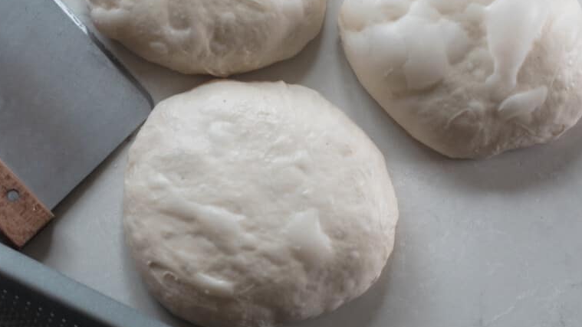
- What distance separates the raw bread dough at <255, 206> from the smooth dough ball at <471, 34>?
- I'd say 16.8 cm.
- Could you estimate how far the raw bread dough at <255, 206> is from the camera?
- Maybe 70.4 cm.
